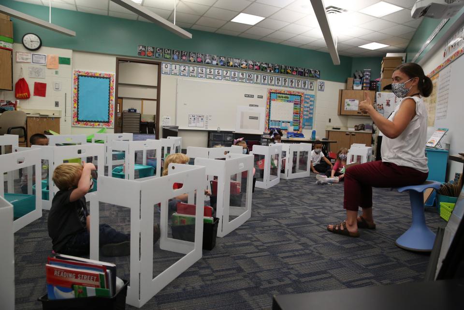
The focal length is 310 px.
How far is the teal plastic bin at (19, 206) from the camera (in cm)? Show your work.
Endpoints: (4, 197), (35, 197)
Actual size ≈ 24.2 cm
Size in the image = 35 - 4 = 31 px
Depth = focal length × actual size / size in the image = 310 × 24.2 / 31 = 242.0 cm
